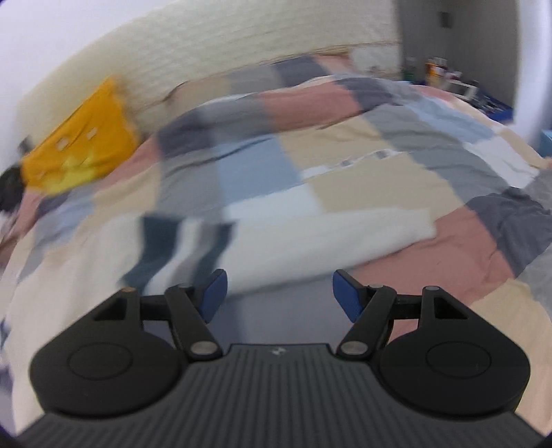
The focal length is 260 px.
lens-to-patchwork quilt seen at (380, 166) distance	0.478m
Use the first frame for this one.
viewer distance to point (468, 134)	0.499m
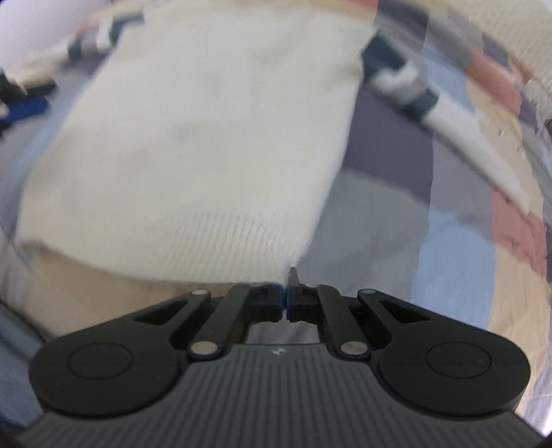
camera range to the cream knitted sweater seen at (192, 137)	0.258m
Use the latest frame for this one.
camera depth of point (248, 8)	0.425m
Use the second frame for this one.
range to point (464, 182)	0.342m
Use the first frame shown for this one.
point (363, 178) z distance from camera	0.460m
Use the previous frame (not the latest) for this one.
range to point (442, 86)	0.933m
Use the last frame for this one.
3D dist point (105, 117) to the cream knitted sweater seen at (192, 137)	0.139m
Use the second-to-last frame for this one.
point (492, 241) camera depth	0.294m
